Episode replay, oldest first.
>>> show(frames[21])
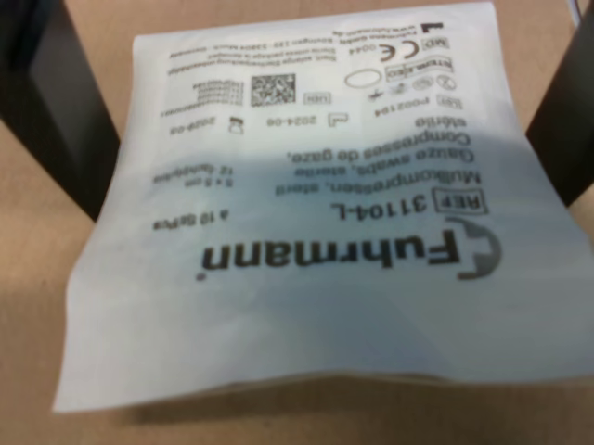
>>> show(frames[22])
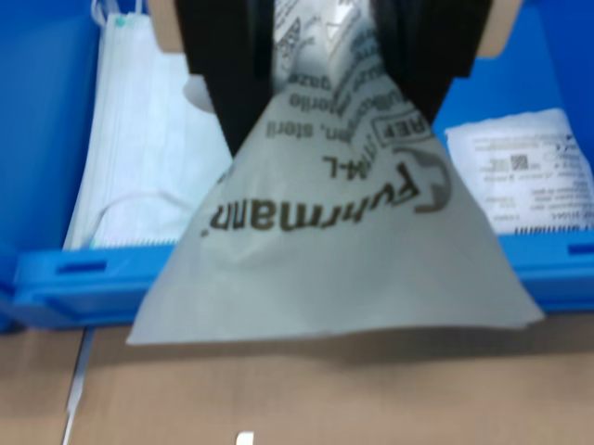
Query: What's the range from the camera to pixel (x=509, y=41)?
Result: 36.4 centimetres
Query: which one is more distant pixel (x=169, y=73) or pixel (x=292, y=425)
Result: Pixel (x=169, y=73)
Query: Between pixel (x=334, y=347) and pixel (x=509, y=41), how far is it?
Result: 22.6 centimetres
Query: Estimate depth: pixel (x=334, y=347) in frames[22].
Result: 27.7 centimetres
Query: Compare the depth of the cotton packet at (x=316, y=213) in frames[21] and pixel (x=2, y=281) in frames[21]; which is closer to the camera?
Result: The cotton packet at (x=316, y=213) in frames[21]
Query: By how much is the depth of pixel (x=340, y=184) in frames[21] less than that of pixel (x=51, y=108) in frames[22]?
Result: 21.0 centimetres
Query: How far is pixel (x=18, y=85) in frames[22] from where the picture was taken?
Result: 26.6 centimetres
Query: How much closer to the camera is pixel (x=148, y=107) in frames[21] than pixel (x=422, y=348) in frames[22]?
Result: 17.2 centimetres
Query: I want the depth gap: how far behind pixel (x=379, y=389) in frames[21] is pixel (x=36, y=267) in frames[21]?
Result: 2.1 centimetres
